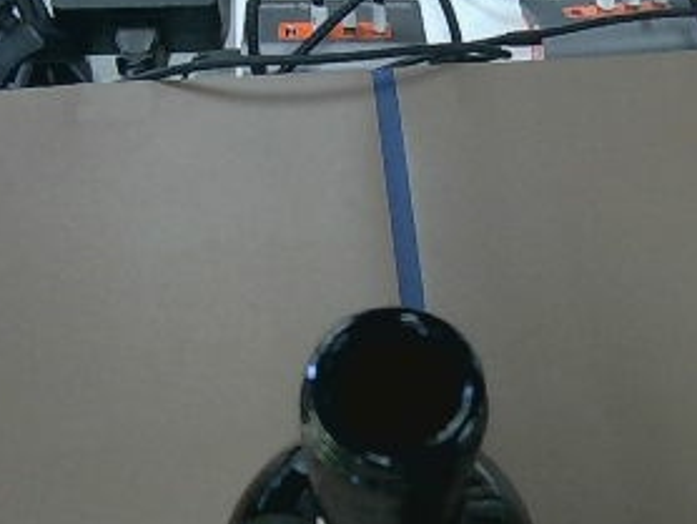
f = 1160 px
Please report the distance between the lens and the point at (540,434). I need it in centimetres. 43.5
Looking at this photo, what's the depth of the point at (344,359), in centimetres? 17.6
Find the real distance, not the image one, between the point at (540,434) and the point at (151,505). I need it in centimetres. 14.5
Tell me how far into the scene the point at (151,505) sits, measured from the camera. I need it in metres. 0.424
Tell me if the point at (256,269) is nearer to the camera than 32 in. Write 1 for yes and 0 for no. 1
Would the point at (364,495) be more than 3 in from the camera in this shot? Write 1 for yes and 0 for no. 1
